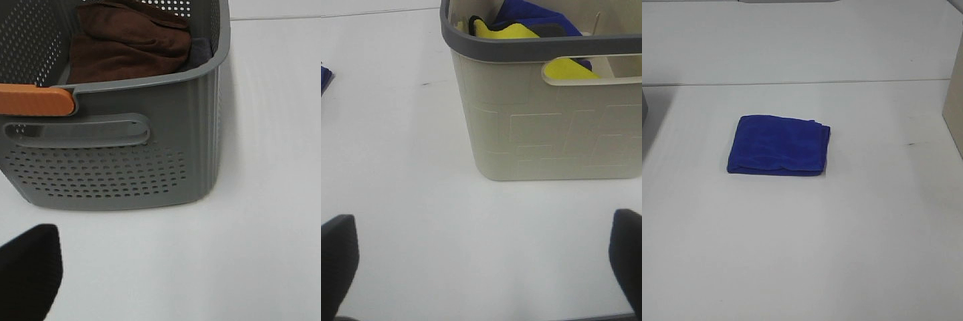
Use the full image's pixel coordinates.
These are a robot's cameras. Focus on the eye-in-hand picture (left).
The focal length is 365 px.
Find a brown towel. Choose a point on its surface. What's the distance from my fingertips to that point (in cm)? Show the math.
Where the fingertips would meet: pixel (208, 249), depth ~ 12.1 cm
Brown towel: pixel (130, 40), depth ~ 49.7 cm
Ahead = object depth - fingertip depth = 49.7 - 12.1 = 37.6 cm
Right of the fingertips ~ -10.7 cm
Down from the fingertips ~ -18.5 cm
Total distance = sqrt(ahead**2 + right**2 + down**2) = sqrt(37.6**2 + (-10.7)**2 + (-18.5)**2) = 43.2 cm
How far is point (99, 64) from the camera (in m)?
0.49
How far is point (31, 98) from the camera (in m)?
0.25
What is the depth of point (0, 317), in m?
0.09
